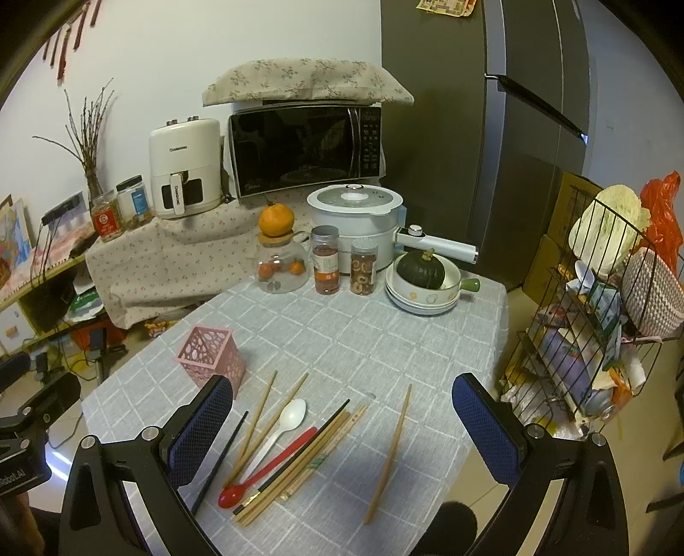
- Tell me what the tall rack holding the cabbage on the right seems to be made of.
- Black metal wire
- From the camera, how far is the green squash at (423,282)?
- Around 50.2 cm.
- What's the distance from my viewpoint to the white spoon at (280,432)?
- Somewhere near 34.1 cm.
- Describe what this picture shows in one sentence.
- Two dark gripper fingers reach toward a table with a grey checked cloth, where chopsticks, two spoons, a pink holder, jars and a lidded cooker are laid out, with a microwave and a refrigerator behind.
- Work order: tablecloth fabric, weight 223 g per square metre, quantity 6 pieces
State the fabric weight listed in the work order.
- 223 g per square metre
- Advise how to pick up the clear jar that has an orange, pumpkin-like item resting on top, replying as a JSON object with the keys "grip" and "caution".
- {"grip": "hold the jar gently around its sides and keep it upright", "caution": "take the orange item off the top first so it does not roll off"}
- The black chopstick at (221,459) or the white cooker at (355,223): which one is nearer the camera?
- Closer: the black chopstick
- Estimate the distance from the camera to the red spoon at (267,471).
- It's about 29.8 cm away.
